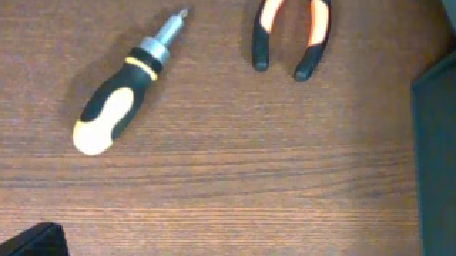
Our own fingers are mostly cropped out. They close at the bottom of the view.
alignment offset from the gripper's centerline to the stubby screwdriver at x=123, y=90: 104 mm left / 62 mm down
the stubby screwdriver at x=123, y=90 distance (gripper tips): 227 mm
